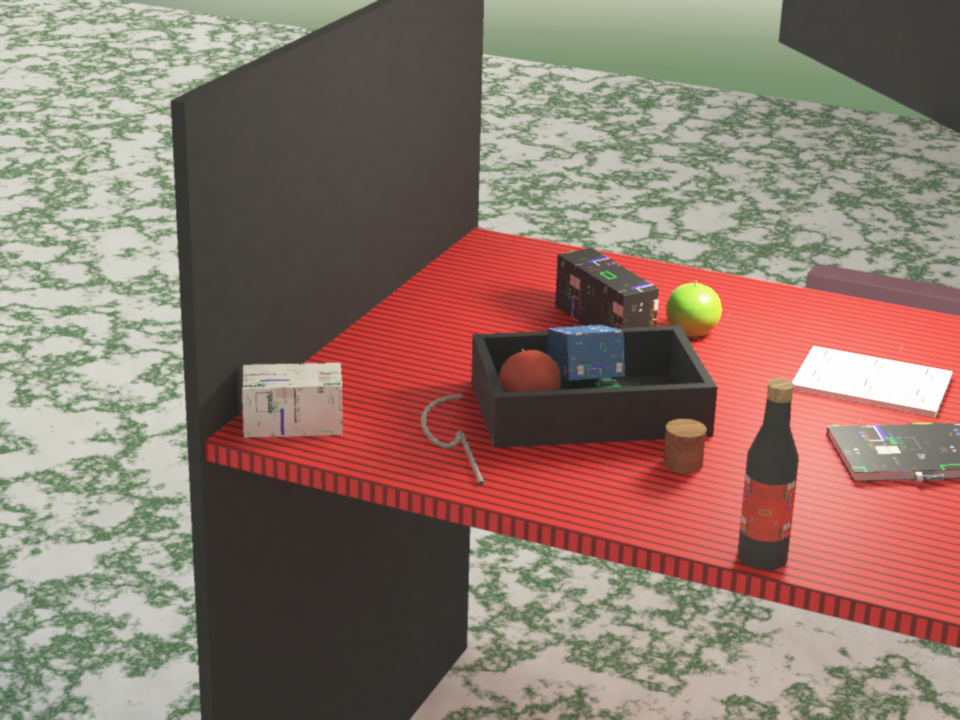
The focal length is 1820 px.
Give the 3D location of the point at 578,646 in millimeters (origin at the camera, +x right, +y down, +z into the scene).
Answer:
(191, 556, 3536)

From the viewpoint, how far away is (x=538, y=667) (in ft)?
11.381

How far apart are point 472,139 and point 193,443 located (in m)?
0.883

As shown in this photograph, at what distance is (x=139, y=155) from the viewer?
607.4 cm

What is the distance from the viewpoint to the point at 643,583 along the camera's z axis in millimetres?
3748

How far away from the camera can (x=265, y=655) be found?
2.705 meters

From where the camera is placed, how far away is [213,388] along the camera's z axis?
2403mm

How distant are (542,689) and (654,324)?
971 mm

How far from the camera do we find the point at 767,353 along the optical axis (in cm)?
270.2

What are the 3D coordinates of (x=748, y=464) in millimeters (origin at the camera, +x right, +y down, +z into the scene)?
(312, 121, 2116)

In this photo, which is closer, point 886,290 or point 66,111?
point 886,290

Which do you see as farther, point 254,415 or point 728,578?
point 254,415

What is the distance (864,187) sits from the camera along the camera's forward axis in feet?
19.574

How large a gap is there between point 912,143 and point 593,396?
4295 mm

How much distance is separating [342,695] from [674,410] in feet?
2.933

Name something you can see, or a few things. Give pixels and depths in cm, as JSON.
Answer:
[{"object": "cylinder", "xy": [684, 446], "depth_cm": 234.4}, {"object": "bottle", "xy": [770, 484], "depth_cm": 210.2}]

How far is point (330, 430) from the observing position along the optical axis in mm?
2429
